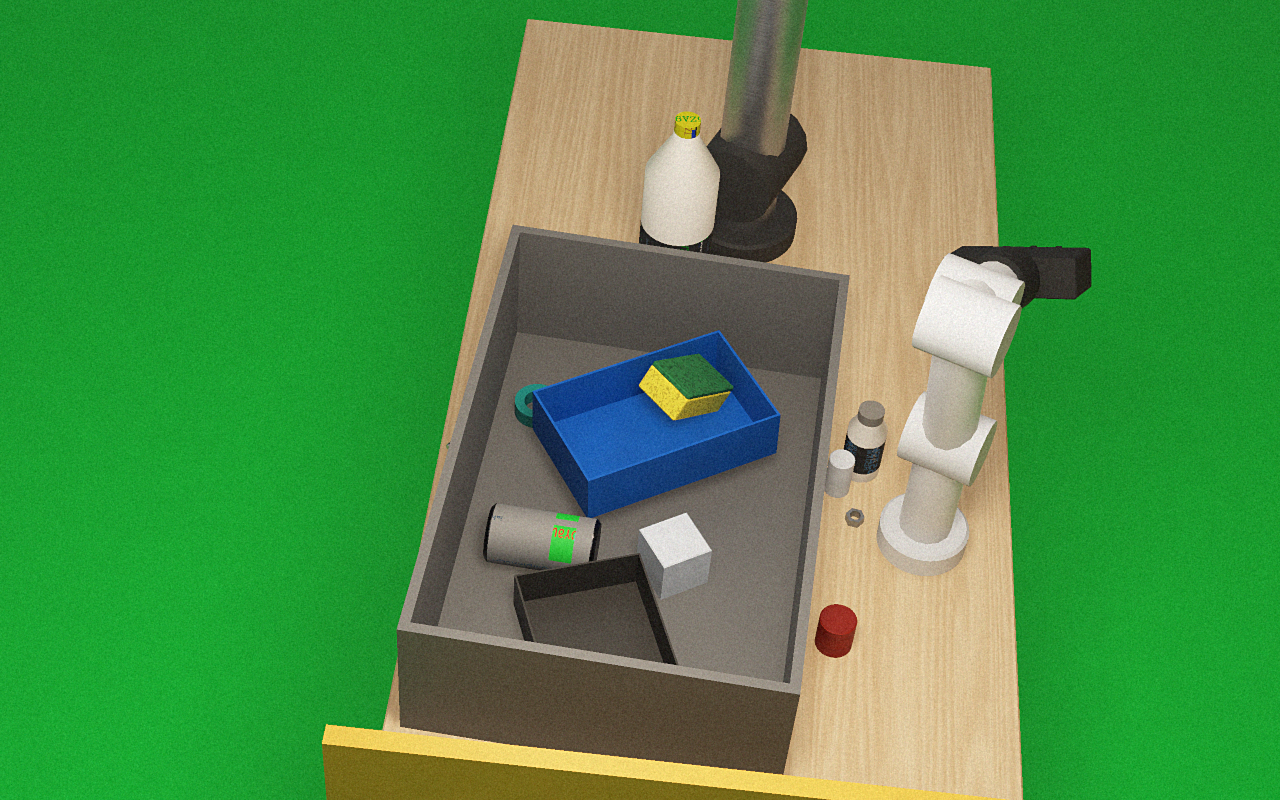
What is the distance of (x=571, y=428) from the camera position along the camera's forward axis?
2.416 m

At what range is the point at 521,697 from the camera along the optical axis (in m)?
2.109

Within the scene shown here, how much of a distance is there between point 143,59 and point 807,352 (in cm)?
204.6

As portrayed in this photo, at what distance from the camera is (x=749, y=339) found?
252.7 centimetres

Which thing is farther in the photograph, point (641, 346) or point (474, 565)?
point (641, 346)

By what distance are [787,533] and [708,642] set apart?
183 millimetres

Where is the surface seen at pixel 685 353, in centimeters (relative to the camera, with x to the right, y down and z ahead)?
(5.3, -5.4, 244.5)

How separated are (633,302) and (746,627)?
17.46 inches

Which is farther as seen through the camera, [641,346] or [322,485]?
[322,485]

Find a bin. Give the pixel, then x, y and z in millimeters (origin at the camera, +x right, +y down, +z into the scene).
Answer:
[639, 439], at (-1, 45, 2407)

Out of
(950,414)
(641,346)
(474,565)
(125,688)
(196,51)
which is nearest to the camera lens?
(950,414)

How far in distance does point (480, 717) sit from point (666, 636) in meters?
0.218

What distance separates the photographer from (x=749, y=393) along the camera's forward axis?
241.4cm

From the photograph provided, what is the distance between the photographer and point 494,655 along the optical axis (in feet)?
6.769

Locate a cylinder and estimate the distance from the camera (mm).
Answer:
(835, 630), 2246 mm

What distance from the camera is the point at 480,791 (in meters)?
1.861

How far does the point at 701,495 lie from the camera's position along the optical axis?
2418mm

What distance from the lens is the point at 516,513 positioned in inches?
90.43

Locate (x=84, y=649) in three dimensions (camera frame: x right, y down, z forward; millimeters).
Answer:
(-834, 374, 3142)
